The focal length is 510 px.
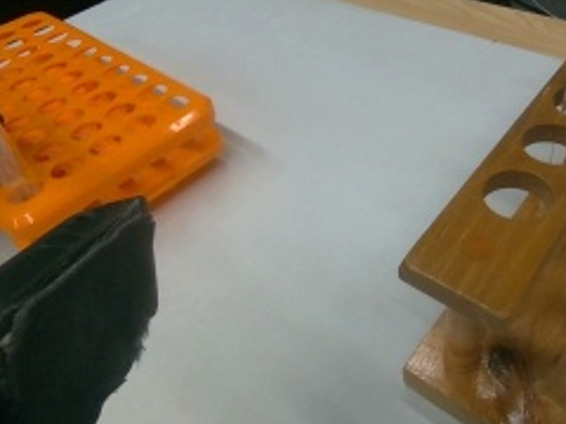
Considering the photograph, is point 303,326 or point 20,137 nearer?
point 303,326

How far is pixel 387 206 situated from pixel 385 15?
23.6cm

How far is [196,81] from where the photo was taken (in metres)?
0.42

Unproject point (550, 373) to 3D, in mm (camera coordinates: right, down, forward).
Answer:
(102, 62, 186)

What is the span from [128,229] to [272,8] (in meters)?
0.46

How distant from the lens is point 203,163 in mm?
319

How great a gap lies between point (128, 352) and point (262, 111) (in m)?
0.30

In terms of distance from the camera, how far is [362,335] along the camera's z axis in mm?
231

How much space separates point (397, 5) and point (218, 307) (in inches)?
14.67

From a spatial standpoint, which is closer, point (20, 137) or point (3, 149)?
point (3, 149)

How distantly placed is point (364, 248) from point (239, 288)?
0.219 feet

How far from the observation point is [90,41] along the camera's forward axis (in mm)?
385

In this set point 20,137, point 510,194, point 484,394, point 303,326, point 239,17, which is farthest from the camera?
point 239,17

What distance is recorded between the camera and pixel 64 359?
68 mm

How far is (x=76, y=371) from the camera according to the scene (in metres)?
0.07

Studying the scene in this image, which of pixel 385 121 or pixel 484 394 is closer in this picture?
pixel 484 394

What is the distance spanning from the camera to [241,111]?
0.38m

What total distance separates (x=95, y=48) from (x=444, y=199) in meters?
0.27

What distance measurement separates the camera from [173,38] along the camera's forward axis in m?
0.48

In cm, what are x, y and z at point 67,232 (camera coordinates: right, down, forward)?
(-3.0, 0.3, 7.7)

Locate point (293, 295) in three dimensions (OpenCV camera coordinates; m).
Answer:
(0.006, 0.041, 0.254)

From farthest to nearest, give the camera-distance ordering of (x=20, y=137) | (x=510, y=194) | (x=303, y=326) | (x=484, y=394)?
1. (x=20, y=137)
2. (x=510, y=194)
3. (x=303, y=326)
4. (x=484, y=394)

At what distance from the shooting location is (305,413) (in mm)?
213
